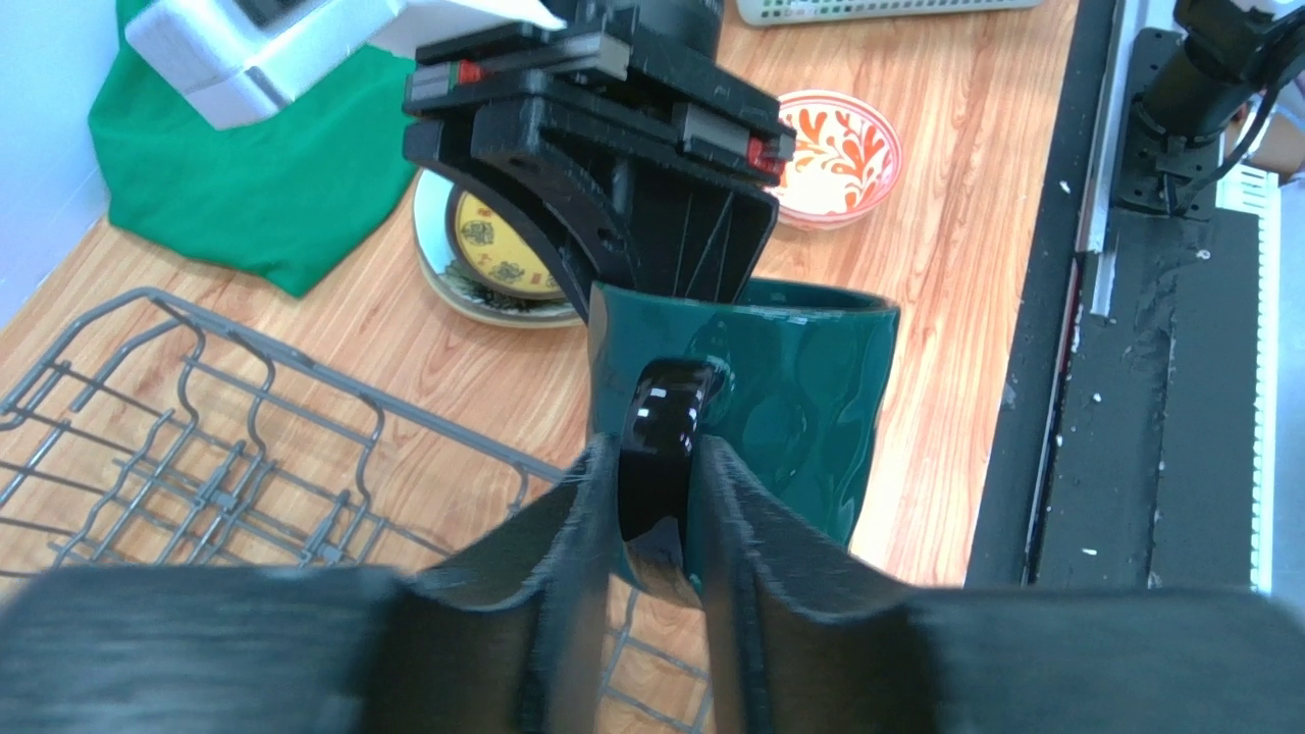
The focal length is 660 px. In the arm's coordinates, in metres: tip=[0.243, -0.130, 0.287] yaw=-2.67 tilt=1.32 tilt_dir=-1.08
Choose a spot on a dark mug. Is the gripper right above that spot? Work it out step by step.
Dark mug: at (754, 370)
Spot straight below the gripper: (658, 457)
Gap right in the image ≈ 0.022 m
Gap up in the image ≈ 0.021 m
Image right, in the arm's axes = (cos(yaw), sin(yaw)) = (cos(-2.67), sin(-2.67)) = (-0.891, -0.454)
Image up, in the arm's axes = (-sin(yaw), cos(yaw)) = (0.454, -0.891)
Move = gap right × image right + gap up × image up = 0.022 × (-0.891, -0.454) + 0.021 × (0.454, -0.891) = (-0.010, -0.029) m
Goal = tip + move = (0.243, -0.130) + (-0.010, -0.029) = (0.233, -0.159) m
Distance to move = √((-0.010)² + (-0.029)²) = 0.031 m
Lined up (within 0.02 m)? 0.031 ≥ 0.02, so no
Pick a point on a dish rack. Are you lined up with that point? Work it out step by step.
Dish rack: at (201, 450)
Spot straight below the gripper: (658, 457)
Gap right in the image ≈ -0.336 m
Gap up in the image ≈ 0.094 m
Image right, in the arm's axes = (cos(yaw), sin(yaw)) = (cos(-2.67), sin(-2.67)) = (-0.891, -0.454)
Image up, in the arm's axes = (-sin(yaw), cos(yaw)) = (0.454, -0.891)
Move = gap right × image right + gap up × image up = -0.336 × (-0.891, -0.454) + 0.094 × (0.454, -0.891) = (0.342, 0.069) m
Goal = tip + move = (0.243, -0.130) + (0.342, 0.069) = (0.585, -0.061) m
Distance to move = √(0.342² + 0.069²) = 0.349 m
Lined up (within 0.02 m)? 0.349 ≥ 0.02, so no
